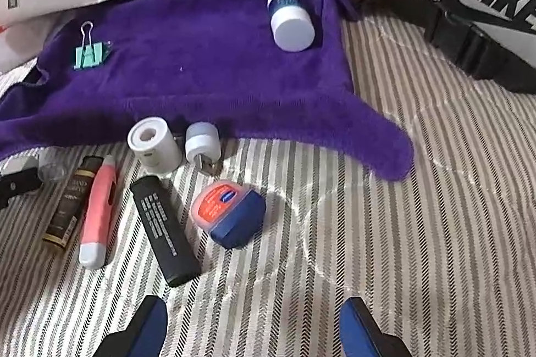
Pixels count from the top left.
Q1. Looking at the white roll at (x=150, y=138), how wide is it (centimetres)? Format: JSON
A1. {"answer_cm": 2.7}

Q2. Looking at this photo, what's the depth of the white roll at (x=150, y=138) (centimetres)? Format: JSON
A2. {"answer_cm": 21.7}

